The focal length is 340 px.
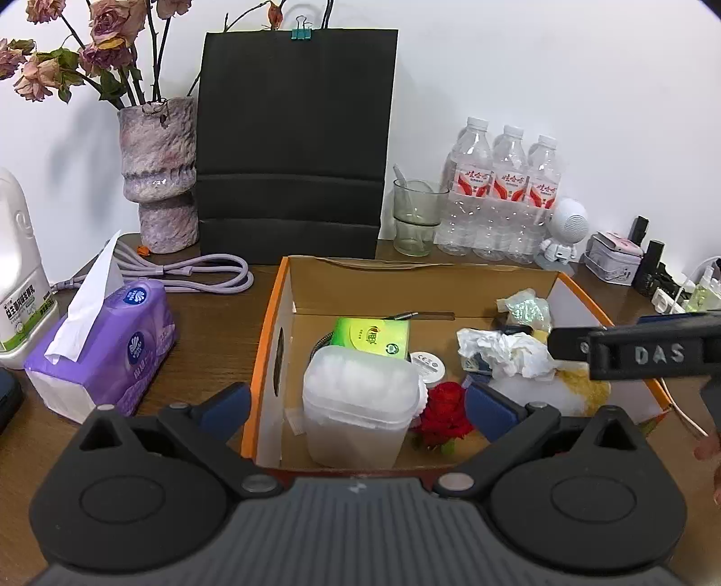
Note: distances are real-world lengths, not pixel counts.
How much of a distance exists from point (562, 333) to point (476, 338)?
98 millimetres

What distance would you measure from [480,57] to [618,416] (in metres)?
0.54

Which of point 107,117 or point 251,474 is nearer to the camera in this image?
point 251,474

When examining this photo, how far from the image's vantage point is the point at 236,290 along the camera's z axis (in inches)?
15.57

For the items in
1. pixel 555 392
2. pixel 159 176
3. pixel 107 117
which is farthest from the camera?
pixel 107 117

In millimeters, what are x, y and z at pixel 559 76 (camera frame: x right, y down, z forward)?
(341, -382, 399)

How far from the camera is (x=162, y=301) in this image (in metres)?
0.28

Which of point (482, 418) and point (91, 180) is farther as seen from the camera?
point (91, 180)

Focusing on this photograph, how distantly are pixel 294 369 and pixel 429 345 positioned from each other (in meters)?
0.14

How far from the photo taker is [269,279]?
43.6 centimetres

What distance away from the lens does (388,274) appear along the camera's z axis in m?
0.35

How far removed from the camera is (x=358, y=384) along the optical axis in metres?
0.19

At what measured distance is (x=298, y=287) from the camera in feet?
1.15

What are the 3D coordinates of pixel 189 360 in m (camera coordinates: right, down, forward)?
(-0.166, 0.057, 0.298)

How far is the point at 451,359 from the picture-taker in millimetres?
334

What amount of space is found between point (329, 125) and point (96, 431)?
0.40m

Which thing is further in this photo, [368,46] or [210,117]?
[210,117]

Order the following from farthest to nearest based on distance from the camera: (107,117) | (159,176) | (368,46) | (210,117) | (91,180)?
(91,180) → (107,117) → (159,176) → (210,117) → (368,46)

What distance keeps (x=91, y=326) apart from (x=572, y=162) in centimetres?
71.2

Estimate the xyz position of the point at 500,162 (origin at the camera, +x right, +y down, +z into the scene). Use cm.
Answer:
(22.3, -22.0, 46.5)

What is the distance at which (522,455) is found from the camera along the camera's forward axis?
0.07 m

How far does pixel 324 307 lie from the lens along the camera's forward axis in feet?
1.20

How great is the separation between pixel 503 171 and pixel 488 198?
0.05m
